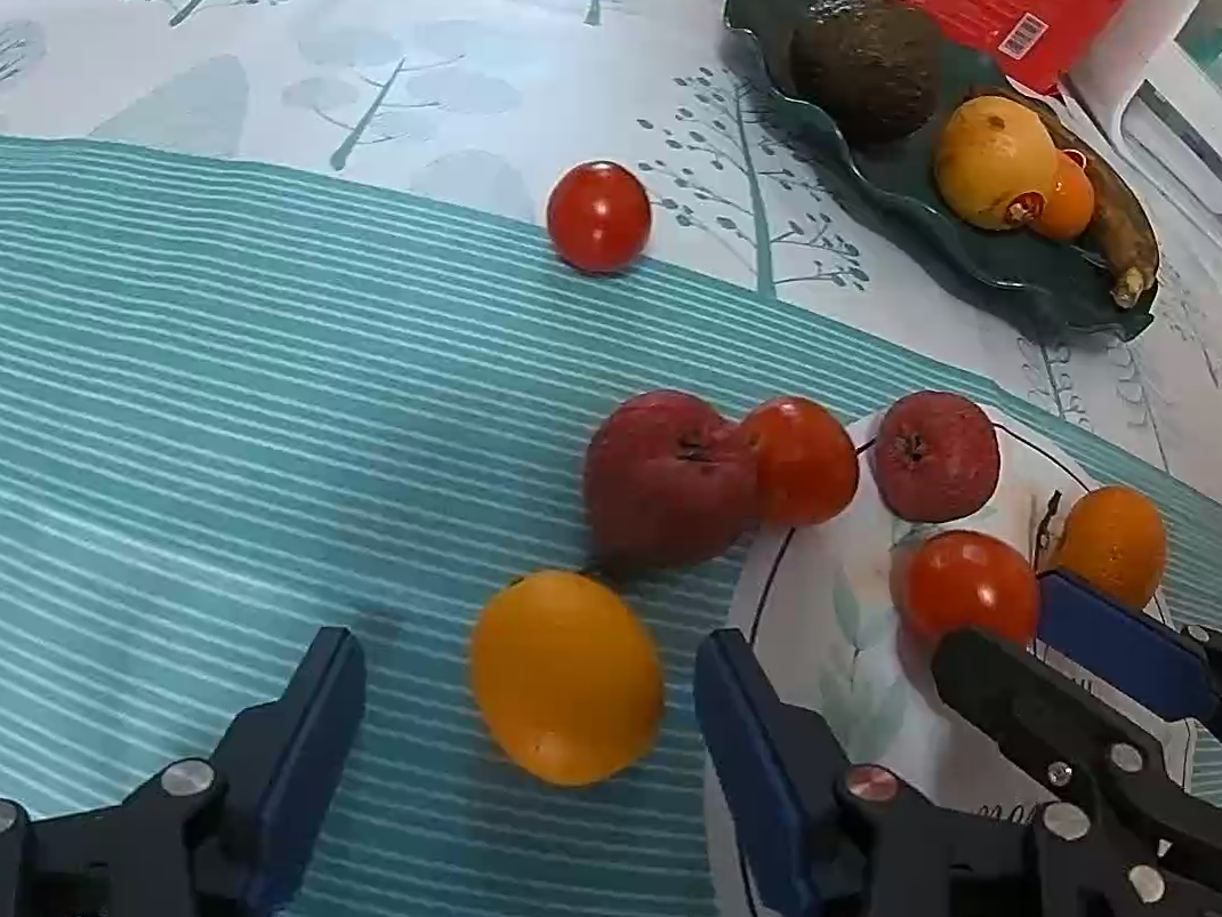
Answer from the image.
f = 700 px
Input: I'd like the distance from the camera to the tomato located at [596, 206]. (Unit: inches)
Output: 6.3
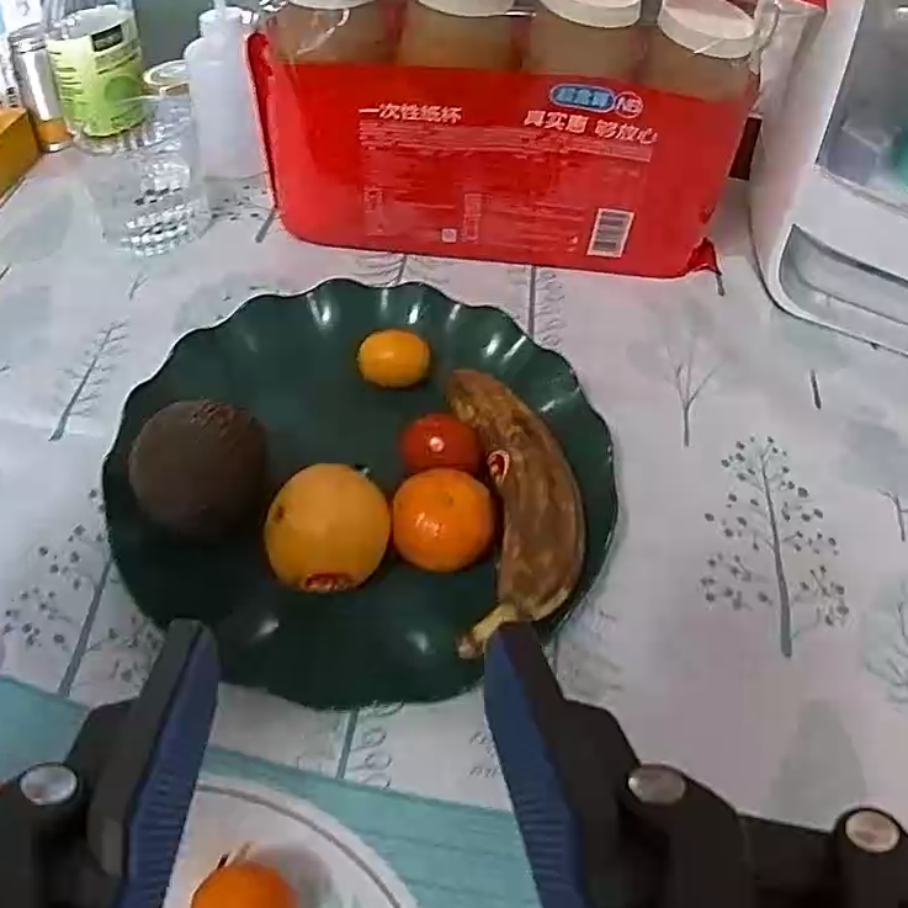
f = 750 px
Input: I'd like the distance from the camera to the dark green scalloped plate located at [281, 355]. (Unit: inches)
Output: 16.2
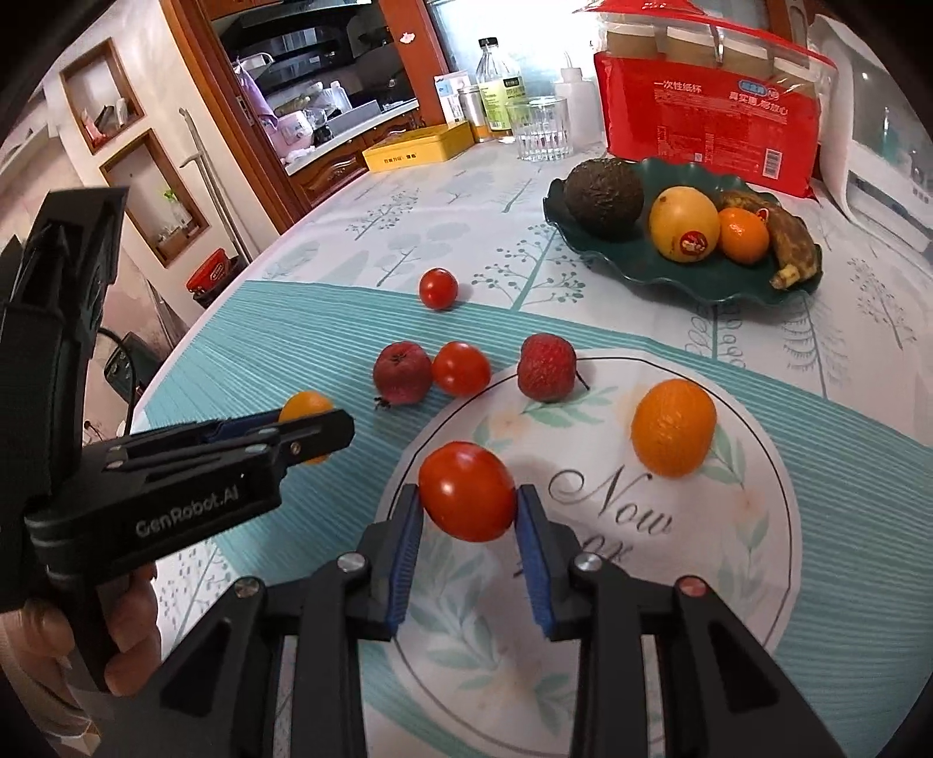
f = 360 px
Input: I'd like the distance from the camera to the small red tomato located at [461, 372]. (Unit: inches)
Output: 7.0
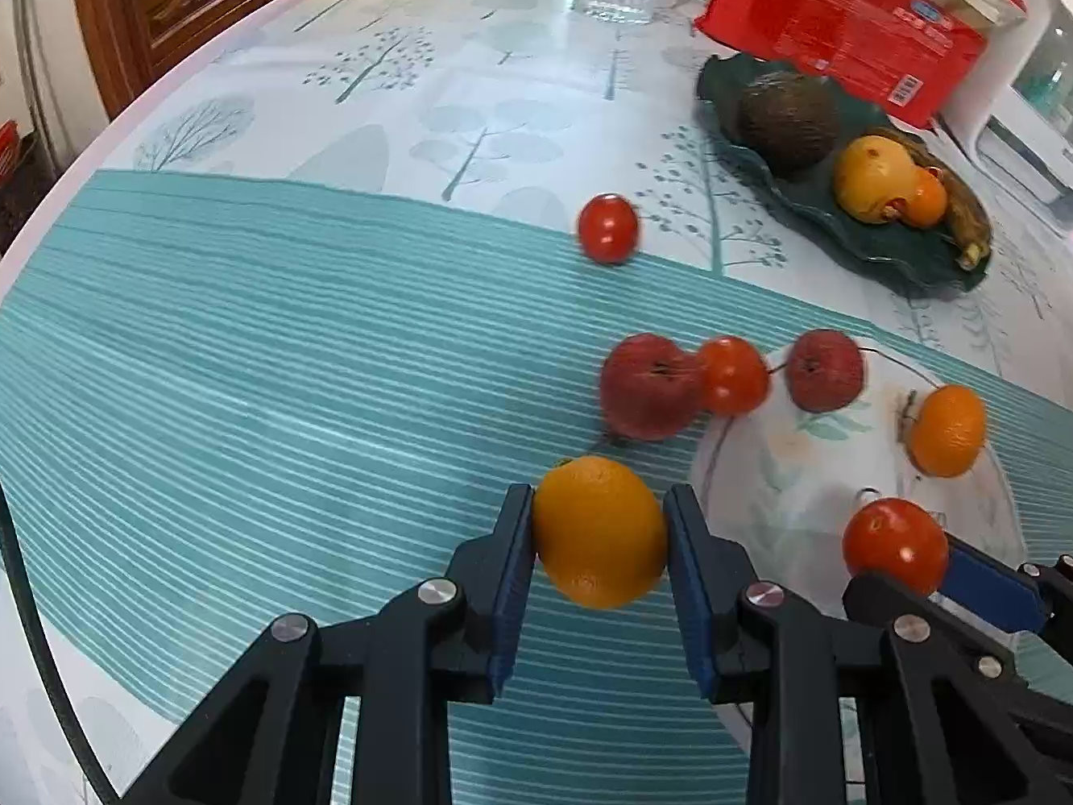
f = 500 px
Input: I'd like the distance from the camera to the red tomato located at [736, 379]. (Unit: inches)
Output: 6.4
